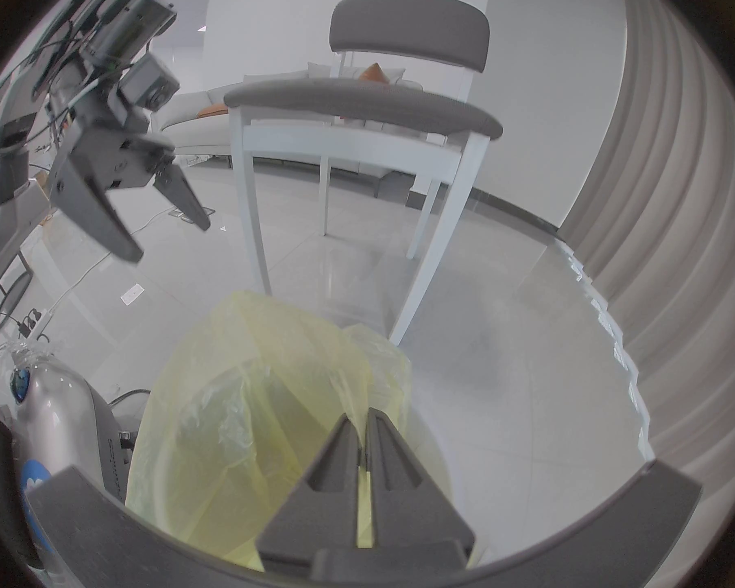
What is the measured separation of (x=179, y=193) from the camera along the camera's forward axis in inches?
5.55

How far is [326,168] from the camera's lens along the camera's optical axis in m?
0.606

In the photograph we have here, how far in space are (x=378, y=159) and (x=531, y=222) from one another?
1.956 m

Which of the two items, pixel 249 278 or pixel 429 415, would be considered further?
pixel 249 278

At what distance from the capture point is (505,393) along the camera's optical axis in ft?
1.401

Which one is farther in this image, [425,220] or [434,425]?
[425,220]

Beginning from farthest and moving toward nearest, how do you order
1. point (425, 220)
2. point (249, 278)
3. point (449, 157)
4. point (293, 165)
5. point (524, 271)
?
point (293, 165), point (524, 271), point (425, 220), point (249, 278), point (449, 157)

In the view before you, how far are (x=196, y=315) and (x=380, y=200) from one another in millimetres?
1047

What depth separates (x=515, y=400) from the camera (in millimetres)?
416

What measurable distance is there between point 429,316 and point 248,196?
508mm

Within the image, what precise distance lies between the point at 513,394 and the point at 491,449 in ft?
0.522

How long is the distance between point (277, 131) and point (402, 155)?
0.173 metres

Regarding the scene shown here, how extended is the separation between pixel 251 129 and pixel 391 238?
2.184 ft

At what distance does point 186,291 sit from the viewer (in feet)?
1.573

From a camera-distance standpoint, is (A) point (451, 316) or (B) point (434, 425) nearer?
(B) point (434, 425)

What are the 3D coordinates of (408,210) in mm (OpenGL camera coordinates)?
(223, 455, -1105)

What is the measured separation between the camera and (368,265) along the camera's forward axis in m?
0.688

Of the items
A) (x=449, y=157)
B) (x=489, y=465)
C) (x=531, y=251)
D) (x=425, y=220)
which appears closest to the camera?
(x=449, y=157)

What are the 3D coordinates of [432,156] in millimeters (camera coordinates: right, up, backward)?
(80, 169, -228)

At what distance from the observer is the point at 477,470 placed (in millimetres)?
299

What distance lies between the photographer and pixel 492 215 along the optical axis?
1407 millimetres

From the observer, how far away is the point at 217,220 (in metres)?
0.767

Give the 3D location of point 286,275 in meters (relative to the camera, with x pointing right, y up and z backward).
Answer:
(-0.236, 0.055, -0.593)
